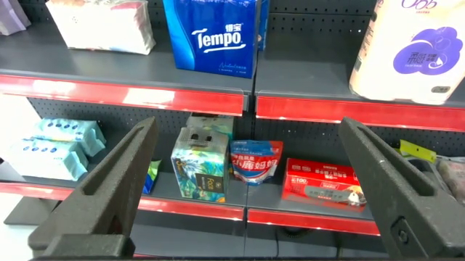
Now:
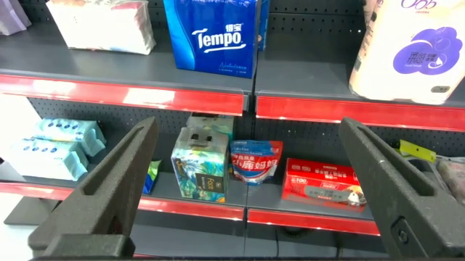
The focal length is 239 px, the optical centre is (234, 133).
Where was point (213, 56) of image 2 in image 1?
[213, 56]
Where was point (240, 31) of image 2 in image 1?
[239, 31]
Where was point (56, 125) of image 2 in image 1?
[55, 125]
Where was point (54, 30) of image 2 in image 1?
[53, 30]
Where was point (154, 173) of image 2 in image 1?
[154, 173]
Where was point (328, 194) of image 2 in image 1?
[328, 194]
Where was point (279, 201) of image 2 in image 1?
[279, 201]
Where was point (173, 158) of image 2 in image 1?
[173, 158]
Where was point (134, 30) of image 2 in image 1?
[134, 29]
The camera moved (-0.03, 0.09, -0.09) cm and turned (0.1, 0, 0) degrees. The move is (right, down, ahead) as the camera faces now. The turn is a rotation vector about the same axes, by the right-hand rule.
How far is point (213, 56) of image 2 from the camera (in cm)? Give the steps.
Match in image 1: (213, 56)
Lens distortion: small
With the camera's turn undone = (213, 56) rotated by (-0.1, 0, 0) degrees = (213, 56)
Parallax in x = 213 - 213 = 0 px, too small to triangulate
Estimated depth ~ 44.6 cm
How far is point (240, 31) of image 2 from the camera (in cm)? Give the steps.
Match in image 1: (239, 31)
Lens distortion: small
With the camera's turn undone = (239, 31) rotated by (-0.1, 0, 0) degrees = (239, 31)
Parallax in x = 239 - 240 = -1 px, too small to triangulate
Estimated depth ~ 40.4 cm
